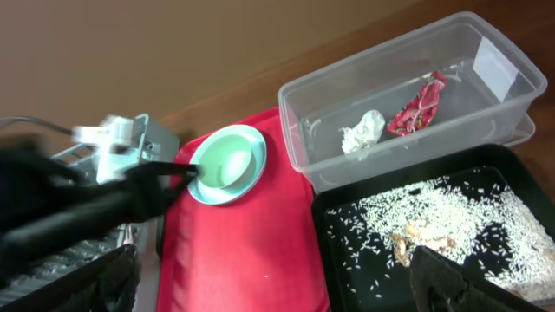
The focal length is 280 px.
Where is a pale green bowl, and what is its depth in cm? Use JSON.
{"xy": [226, 157], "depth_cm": 59.0}
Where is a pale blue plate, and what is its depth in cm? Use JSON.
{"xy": [211, 196], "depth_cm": 54.4}
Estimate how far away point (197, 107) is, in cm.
75.2
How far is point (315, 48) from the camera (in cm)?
68.1
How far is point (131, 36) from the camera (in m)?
0.609
